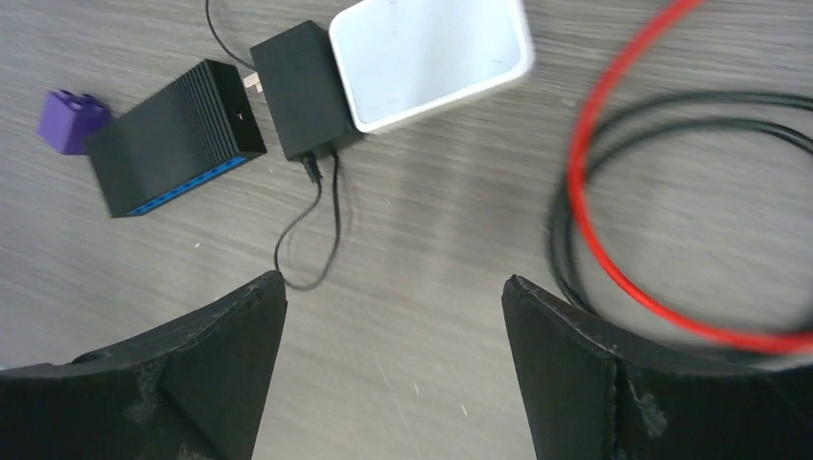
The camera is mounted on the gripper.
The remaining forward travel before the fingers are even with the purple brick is 18.9 cm.
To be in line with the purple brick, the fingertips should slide 24.3 cm to the left.
